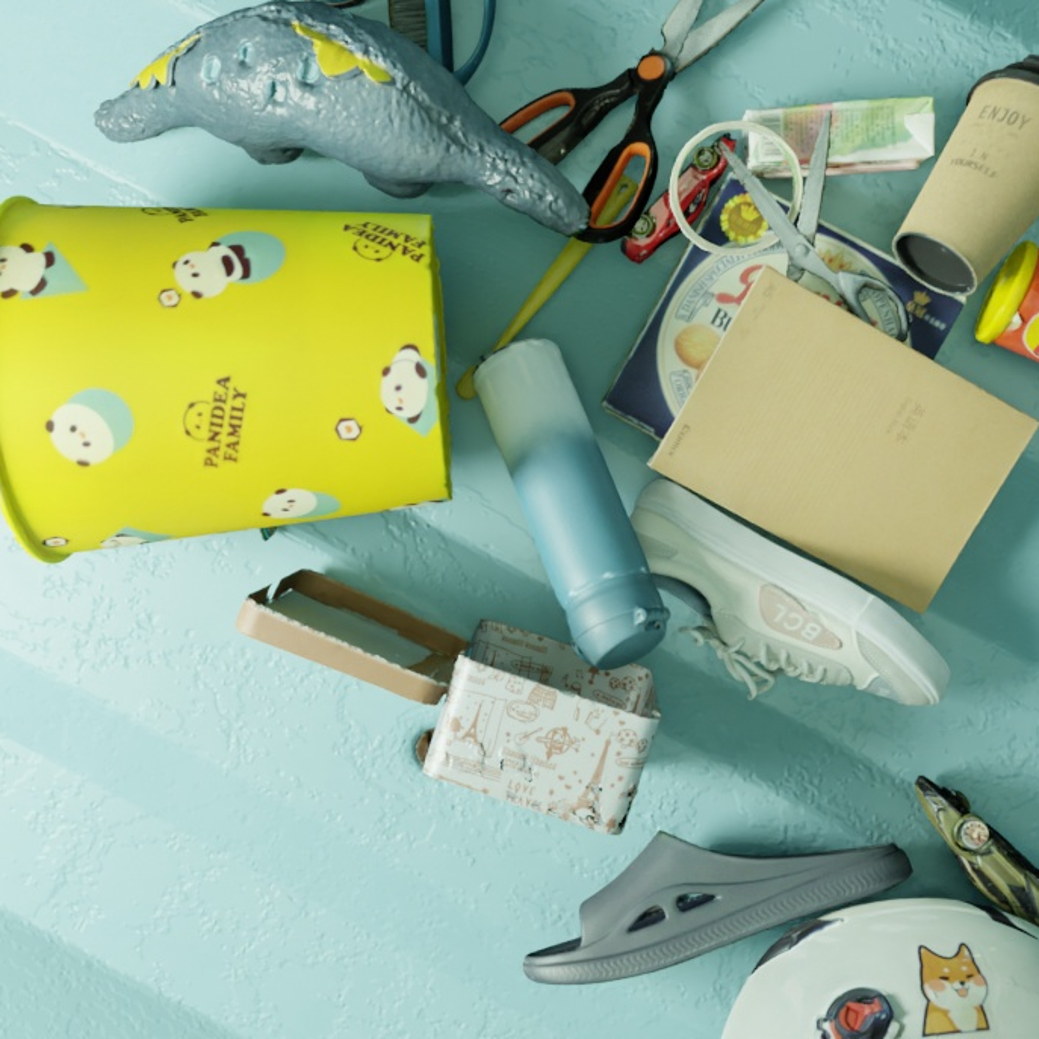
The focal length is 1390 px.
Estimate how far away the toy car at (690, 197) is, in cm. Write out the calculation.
Edges: (733, 141), (631, 262)
Actual span across the view ≈ 10.6 cm
Span in pixels = √((733 − 631)² + (262 − 141)²) = 158 px
Distance from the camera = focal length × actual span ÷ span in pixels = 1390 × 10.6 ÷ 158 = 93.3 cm
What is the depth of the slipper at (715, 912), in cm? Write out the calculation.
Edges: (523, 973), (896, 846)
Actual span across the view ≈ 26.7 cm
Span in pixels = √((896 − 523)² + (973 − 846)²) = 394 px
Distance from the camera = focal length × actual span ÷ span in pixels = 1390 × 26.7 ÷ 394 = 94.2 cm
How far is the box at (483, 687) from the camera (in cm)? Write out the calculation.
Edges: (236, 623), (646, 757)
Actual span across the view ≈ 27.8 cm
Span in pixels = √((646 − 236)² + (757 − 623)²) = 431 px
Distance from the camera = focal length × actual span ÷ span in pixels = 1390 × 27.8 ÷ 431 = 89.7 cm
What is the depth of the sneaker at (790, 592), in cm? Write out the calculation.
Edges: (630, 514), (945, 689)
Actual span across the view ≈ 23.9 cm
Span in pixels = √((945 − 630)² + (689 − 514)²) = 360 px
Distance from the camera = focal length × actual span ÷ span in pixels = 1390 × 23.9 ÷ 360 = 92.3 cm
